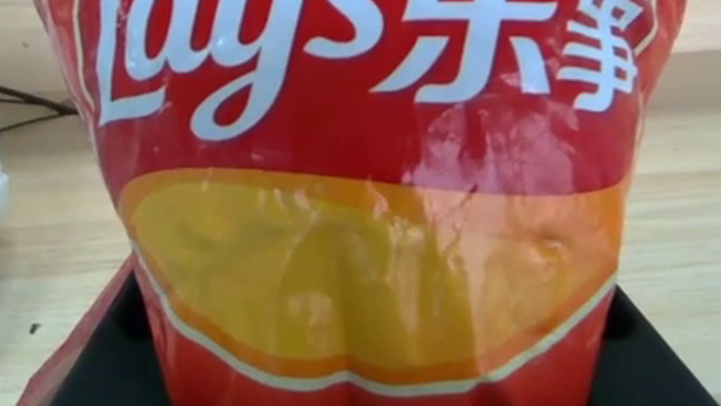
The surface at (206, 290) sits 6.4 centimetres from the camera.
The camera's distance to the surface at (543, 379) comes out to 6.9 centimetres.
The camera depth at the surface at (225, 175) is 6.1 centimetres.
From the lens, the surface at (250, 199) is about 6.1 centimetres away.
The surface at (206, 290) lies at a distance from the surface at (298, 295) of about 1.1 centimetres.
From where the picture was taken, the surface at (166, 101) is about 6.1 centimetres away.
